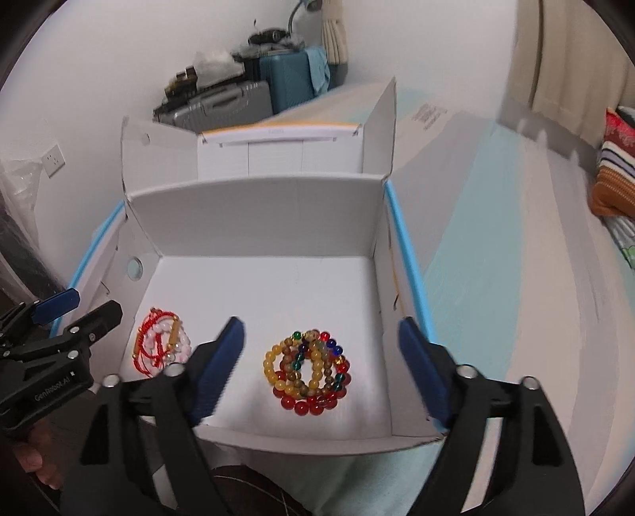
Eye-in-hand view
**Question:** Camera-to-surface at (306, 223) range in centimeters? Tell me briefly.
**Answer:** About 28.3 centimeters from the camera.

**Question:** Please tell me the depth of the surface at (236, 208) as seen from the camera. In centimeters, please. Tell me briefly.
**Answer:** Looks like 26.7 centimeters.

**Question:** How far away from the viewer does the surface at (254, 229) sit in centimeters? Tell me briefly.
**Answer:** The depth is 29.0 centimeters.

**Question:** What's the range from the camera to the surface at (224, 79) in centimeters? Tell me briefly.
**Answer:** 69.2 centimeters from the camera.

